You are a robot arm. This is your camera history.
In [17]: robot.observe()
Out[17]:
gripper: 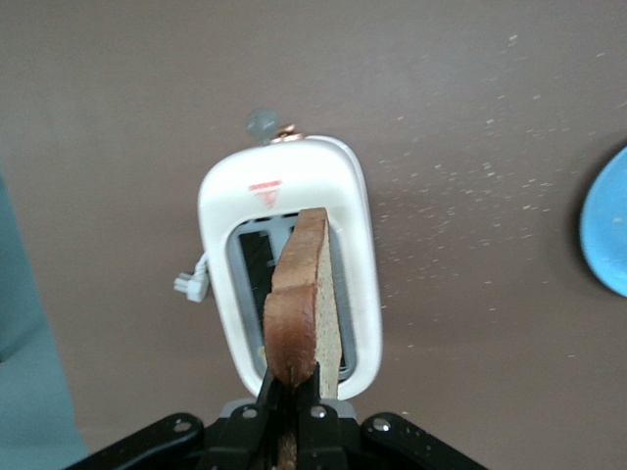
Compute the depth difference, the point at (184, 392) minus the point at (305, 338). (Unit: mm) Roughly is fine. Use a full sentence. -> The depth gap between the point at (305, 338) and the farther point at (184, 392) is 388 millimeters.
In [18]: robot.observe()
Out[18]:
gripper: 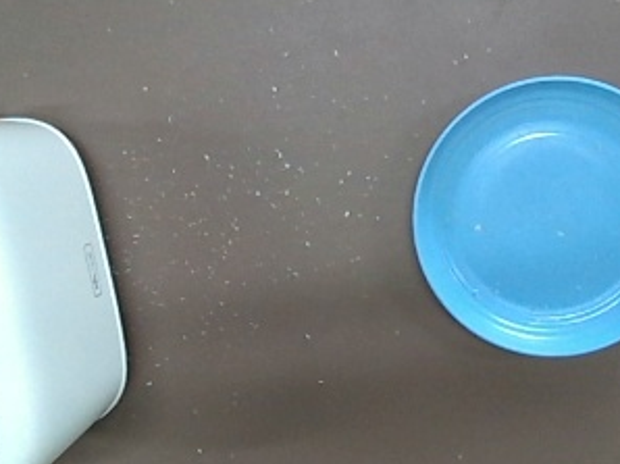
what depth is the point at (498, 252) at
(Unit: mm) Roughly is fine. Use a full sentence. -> From where the picture was taken, the point at (498, 252) is about 578 millimeters away.
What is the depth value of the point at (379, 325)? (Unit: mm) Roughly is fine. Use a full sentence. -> From the viewpoint of this photo, the point at (379, 325) is 602 millimeters away.
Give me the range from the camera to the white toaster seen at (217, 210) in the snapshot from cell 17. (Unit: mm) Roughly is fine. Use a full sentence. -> In camera coordinates, the white toaster seen at (217, 210) in the snapshot from cell 17 has a depth of 282 millimeters.
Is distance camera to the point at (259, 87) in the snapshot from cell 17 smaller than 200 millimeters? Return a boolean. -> false
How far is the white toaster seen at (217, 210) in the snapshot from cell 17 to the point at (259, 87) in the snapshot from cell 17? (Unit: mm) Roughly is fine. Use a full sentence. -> The point at (259, 87) in the snapshot from cell 17 lies at a distance from the white toaster seen at (217, 210) in the snapshot from cell 17 of about 194 millimeters.
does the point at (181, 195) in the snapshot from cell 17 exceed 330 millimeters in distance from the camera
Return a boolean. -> true
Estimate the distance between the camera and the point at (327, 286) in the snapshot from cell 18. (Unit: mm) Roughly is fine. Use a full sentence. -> The point at (327, 286) in the snapshot from cell 18 is at a depth of 602 millimeters.
